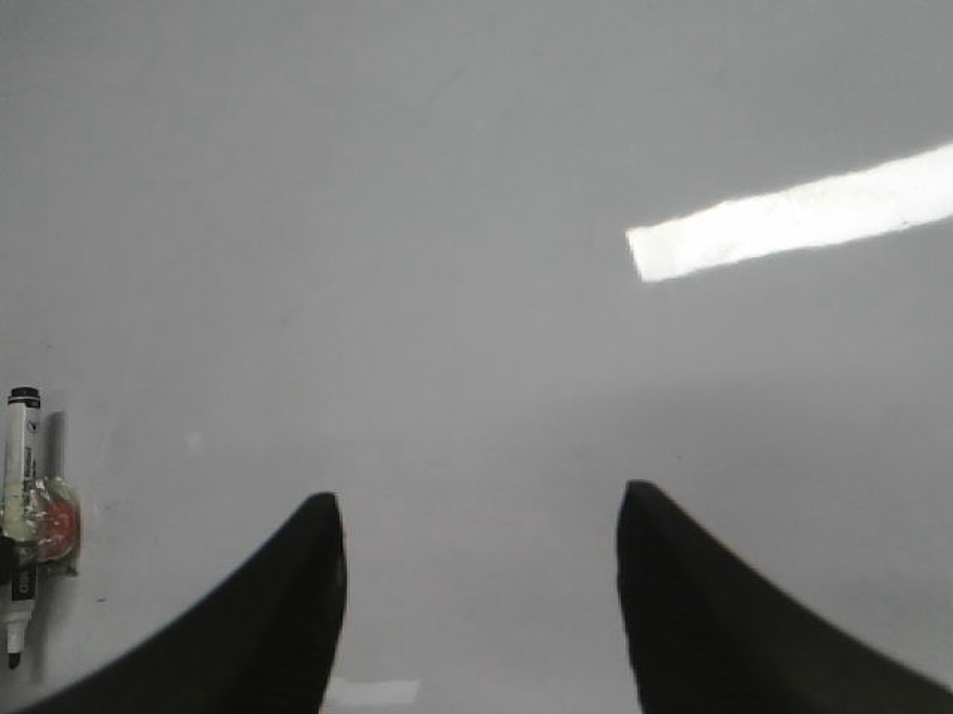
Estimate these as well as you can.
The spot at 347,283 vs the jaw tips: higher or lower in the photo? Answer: higher
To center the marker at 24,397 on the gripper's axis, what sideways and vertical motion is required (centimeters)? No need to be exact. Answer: left: 25; down: 10
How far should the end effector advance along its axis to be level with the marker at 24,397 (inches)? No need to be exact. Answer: 11
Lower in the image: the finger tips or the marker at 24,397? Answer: the finger tips
